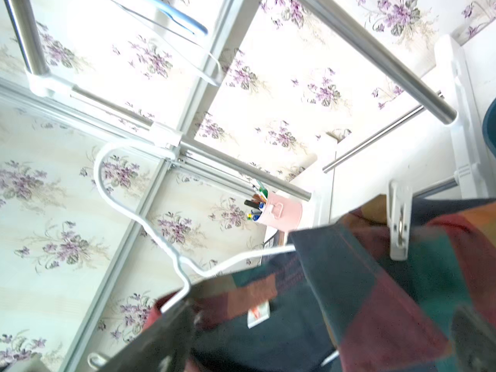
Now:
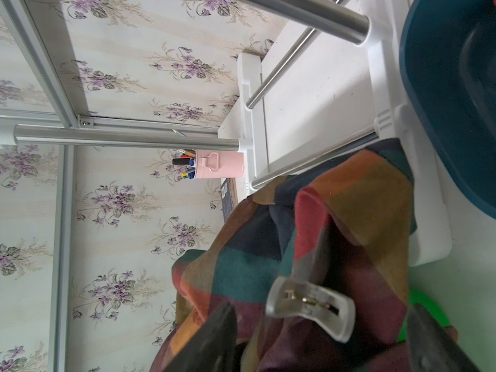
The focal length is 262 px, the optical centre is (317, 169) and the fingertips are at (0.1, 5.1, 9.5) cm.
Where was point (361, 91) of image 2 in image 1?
[435, 162]
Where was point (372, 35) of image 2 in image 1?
[457, 121]
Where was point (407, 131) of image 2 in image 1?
[481, 179]
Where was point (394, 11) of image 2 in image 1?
[470, 112]
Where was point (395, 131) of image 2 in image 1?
[473, 179]
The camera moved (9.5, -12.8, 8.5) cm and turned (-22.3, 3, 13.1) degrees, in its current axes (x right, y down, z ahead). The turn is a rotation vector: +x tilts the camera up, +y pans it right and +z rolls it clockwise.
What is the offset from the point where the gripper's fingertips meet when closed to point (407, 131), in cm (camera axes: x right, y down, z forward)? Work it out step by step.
Same point in image 1: (481, 179)
Lens distortion: small
Corrected for the turn = (481, 179) rotated by (22.3, -3, -13.1) degrees = (462, 36)
Shift in y = 36 − 131 = -95 px
Pixels from centre = 36 − 169 = -133 px
Depth = (focal length × move down − pixels from centre × move ahead) / shift = (262 × (-12.8) − (-133) × 8.5) / (-95) = (-3353.6 − (-1130.5)) / (-95) = -2223.1 / (-95) = 23.4 cm
Right of the camera ≈ 8.1 cm
Down from the camera ≈ -3.2 cm
From the fingertips = (right, down, depth) − fingertips = (8.1, -3.2, 23.4) − (0.1, 5.1, 9.5) = (8.0, -8.3, 13.9) cm
Between the fingers? no
